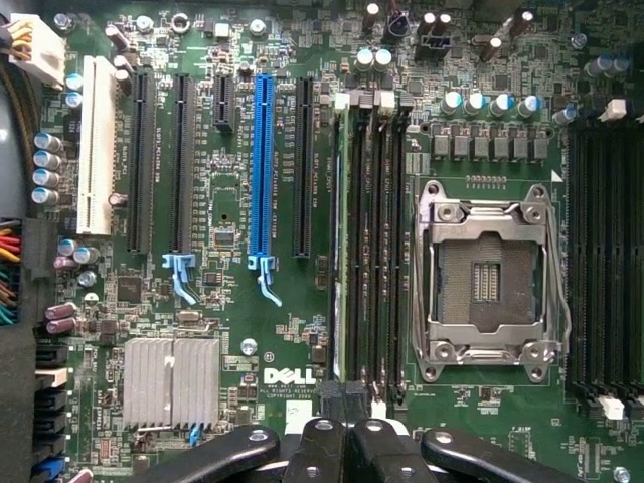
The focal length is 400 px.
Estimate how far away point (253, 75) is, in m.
0.205
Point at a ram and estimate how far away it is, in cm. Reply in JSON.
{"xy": [338, 263], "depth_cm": 19.4}
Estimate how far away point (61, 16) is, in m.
0.201
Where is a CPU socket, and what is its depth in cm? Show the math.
Position in the image: (487, 271)
Edges: (490, 364), (491, 201)
Span in pixels = √((491 − 490)² + (364 − 201)²) = 163 px
Real span ≈ 8.3 cm
Distance from the camera = focal length × real span / span in pixels = 400 × 8.3 / 163 = 20.4 cm
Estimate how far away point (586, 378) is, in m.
0.204
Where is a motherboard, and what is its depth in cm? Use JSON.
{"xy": [291, 332], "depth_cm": 20.2}
